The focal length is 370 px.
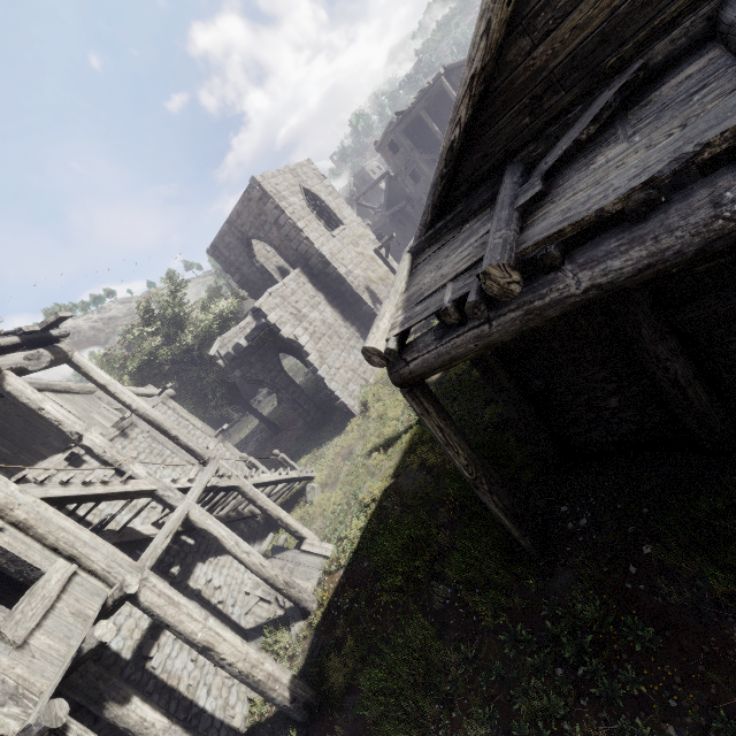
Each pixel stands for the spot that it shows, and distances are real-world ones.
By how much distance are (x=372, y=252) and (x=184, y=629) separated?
20.2m

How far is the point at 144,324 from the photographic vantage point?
19.2 meters

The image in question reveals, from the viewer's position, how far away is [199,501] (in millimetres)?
11188

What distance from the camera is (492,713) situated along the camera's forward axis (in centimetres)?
521

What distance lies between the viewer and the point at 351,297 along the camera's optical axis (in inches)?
792

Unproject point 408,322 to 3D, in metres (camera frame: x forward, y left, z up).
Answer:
(5.04, -0.56, 0.62)

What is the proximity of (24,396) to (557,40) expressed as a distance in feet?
36.0

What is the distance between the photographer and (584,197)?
133 inches

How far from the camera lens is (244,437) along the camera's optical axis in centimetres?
2923

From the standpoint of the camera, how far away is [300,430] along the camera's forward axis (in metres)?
20.6

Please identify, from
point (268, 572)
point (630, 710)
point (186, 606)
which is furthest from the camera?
point (268, 572)

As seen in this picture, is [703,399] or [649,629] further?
[703,399]

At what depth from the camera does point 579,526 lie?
641cm

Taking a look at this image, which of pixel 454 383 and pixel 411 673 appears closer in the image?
pixel 411 673

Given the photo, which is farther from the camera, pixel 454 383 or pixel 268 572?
pixel 454 383

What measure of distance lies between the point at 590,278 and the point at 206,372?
2007cm

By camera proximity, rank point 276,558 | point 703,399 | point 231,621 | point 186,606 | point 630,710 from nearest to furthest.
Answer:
point 630,710 → point 703,399 → point 186,606 → point 231,621 → point 276,558

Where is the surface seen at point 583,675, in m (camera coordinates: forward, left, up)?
(4.86, -2.85, -4.06)

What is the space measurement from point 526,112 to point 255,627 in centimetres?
1299

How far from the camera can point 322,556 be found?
11.3m

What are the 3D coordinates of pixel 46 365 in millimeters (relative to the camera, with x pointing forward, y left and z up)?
(8977, 7840, 70)

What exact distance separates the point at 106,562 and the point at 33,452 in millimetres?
5142

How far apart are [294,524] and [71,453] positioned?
6.56m
